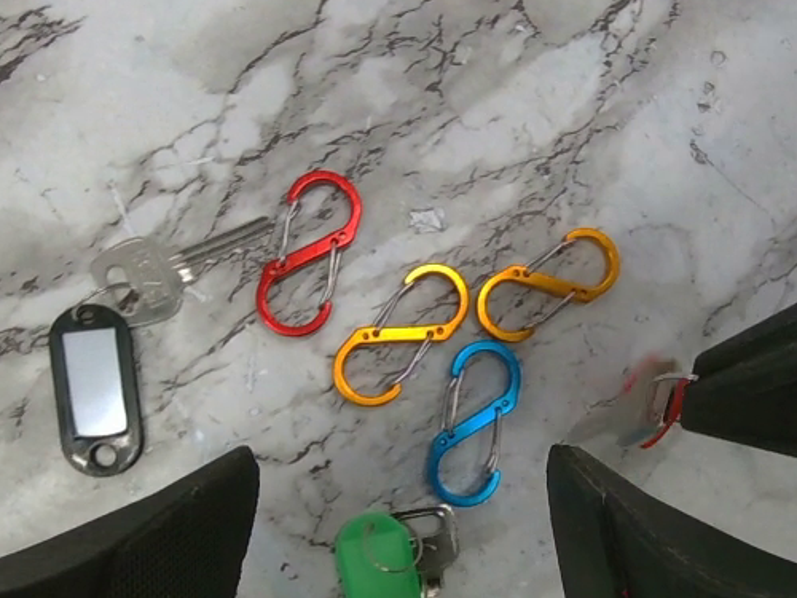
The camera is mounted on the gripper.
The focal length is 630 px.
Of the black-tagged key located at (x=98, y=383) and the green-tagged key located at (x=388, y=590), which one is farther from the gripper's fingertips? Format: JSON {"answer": "black-tagged key"}
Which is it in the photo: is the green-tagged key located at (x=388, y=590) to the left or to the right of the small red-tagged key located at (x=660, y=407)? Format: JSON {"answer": "left"}
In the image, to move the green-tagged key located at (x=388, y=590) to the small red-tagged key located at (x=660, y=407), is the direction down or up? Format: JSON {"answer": "up"}
